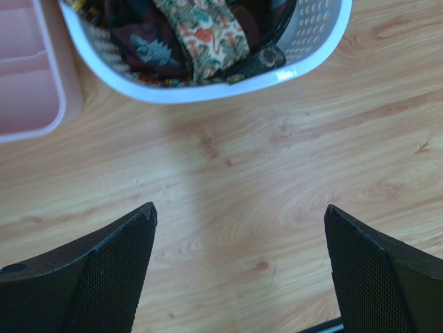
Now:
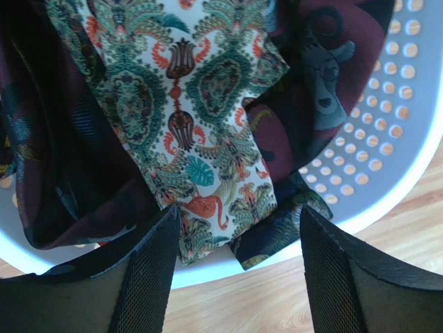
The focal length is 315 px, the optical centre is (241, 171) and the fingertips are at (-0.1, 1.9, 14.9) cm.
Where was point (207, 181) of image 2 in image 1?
[205, 19]
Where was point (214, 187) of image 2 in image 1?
[209, 24]
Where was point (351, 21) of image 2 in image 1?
out of view
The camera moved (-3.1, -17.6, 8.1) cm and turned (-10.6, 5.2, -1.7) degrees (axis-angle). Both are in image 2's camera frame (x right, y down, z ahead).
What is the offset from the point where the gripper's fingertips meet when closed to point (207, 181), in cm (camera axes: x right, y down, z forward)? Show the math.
Same point in image 1: (205, 19)
Lens distortion: small
Corrected for the turn = (205, 19) rotated by (10.6, -5.2, 1.7) degrees = (176, -66)
Shift in y = -66 - 181 = -247 px
Pixels from centre = -66 - 171 = -237 px
Depth = (focal length · move down - pixels from centre · move ahead) / shift = (315 · (-17.6) - (-237) · 8.1) / (-247) = (-5544 - (-1919.7)) / (-247) = -3624.3 / (-247) = 14.7 cm
Right of the camera = (x - centre x) · depth / focal length = (207 - 241) · 14.7 / 315 = -1.6 cm
Down from the camera = (y - centre y) · depth / focal length = (181 - 171) · 14.7 / 315 = 0.5 cm
From the fingertips = (right, down, depth) - fingertips = (-1.6, 0.5, 14.7) - (-0.1, 1.9, 14.9) = (-1.5, -1.4, -0.2) cm
Would the fingertips close on that exact spot? maybe
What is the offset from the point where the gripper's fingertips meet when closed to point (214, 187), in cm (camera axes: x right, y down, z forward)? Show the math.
Same point in image 1: (209, 24)
Lens distortion: small
Corrected for the turn = (209, 24) rotated by (10.6, -5.2, 1.7) degrees = (180, -59)
Shift in y = -59 - 187 = -246 px
Pixels from centre = -59 - 171 = -230 px
Depth = (focal length · move down - pixels from centre · move ahead) / shift = (315 · (-17.6) - (-230) · 8.1) / (-246) = (-5544 - (-1863)) / (-246) = -3681 / (-246) = 15.0 cm
Right of the camera = (x - centre x) · depth / focal length = (214 - 241) · 15.0 / 315 = -1.3 cm
Down from the camera = (y - centre y) · depth / focal length = (187 - 171) · 15.0 / 315 = 0.8 cm
From the fingertips = (right, down, depth) - fingertips = (-1.3, 0.8, 15.0) - (-0.1, 1.9, 14.9) = (-1.2, -1.1, 0.1) cm
Would the fingertips close on that exact spot? maybe
